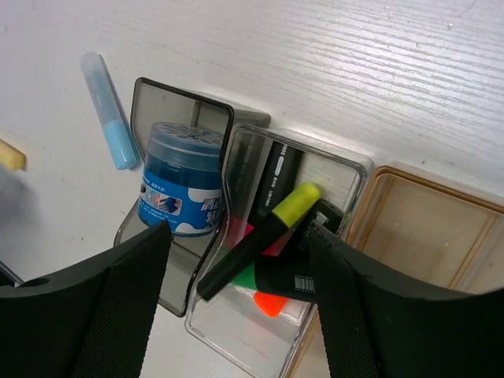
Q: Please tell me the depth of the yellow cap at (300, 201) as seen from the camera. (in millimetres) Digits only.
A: 209
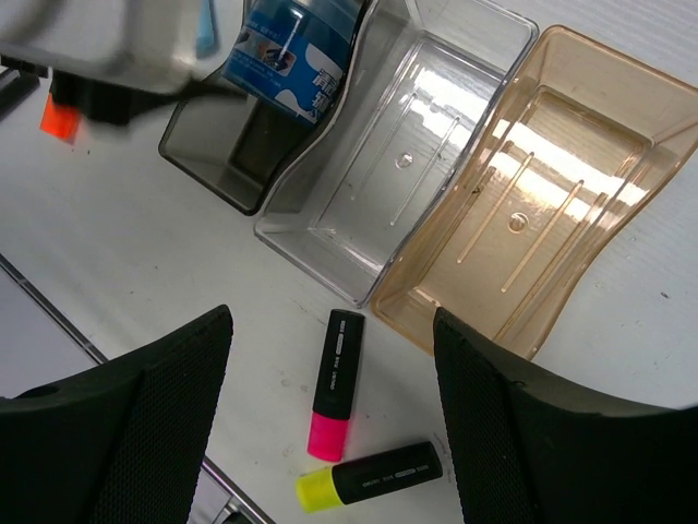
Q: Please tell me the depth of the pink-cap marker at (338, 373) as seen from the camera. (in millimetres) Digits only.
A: 290
